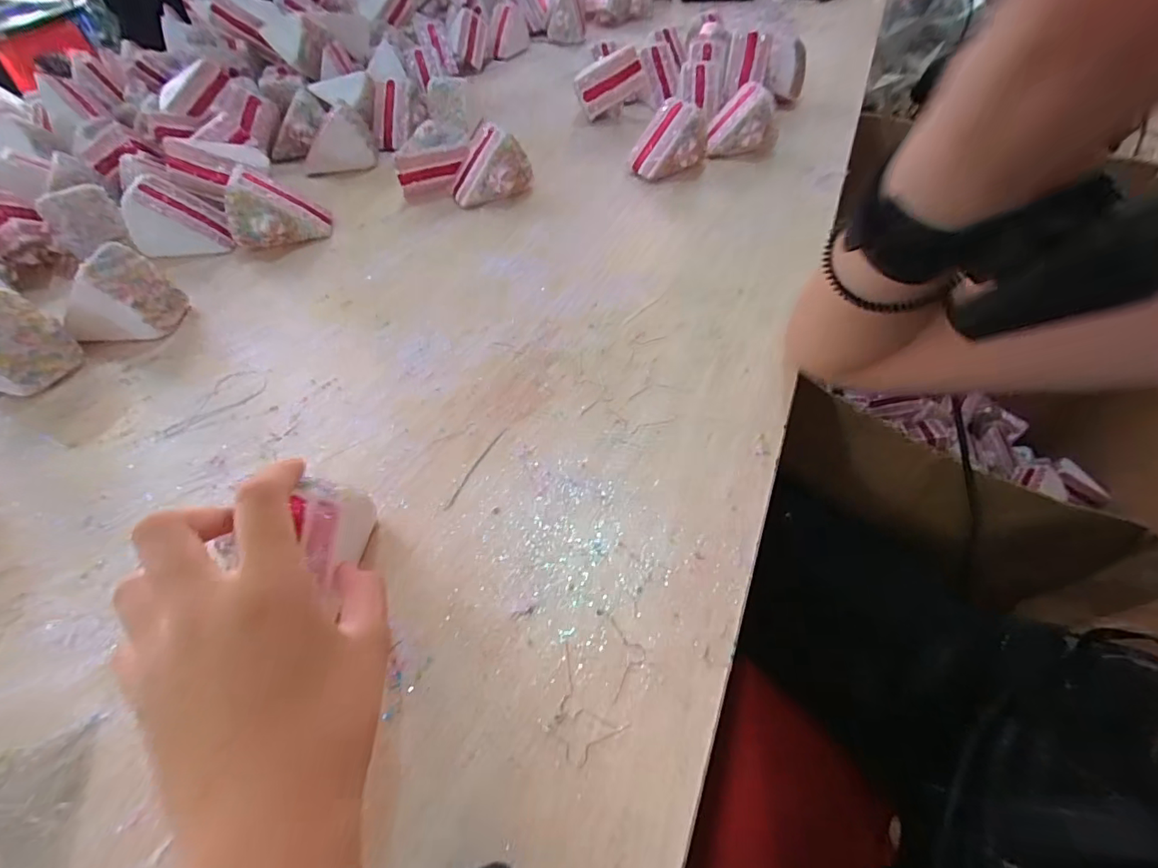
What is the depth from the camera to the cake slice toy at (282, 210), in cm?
48.9
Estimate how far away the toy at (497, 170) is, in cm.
54.0
